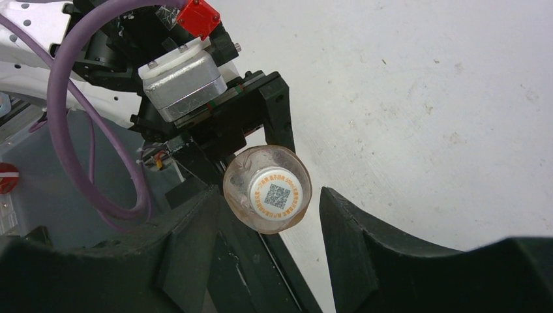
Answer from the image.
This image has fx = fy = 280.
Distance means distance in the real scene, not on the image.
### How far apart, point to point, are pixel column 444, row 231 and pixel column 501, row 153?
160 millimeters.

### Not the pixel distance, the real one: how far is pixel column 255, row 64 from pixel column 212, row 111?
436 millimeters.

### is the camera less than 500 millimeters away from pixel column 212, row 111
Yes.

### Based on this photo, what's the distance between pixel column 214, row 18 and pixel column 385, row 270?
151 millimeters.

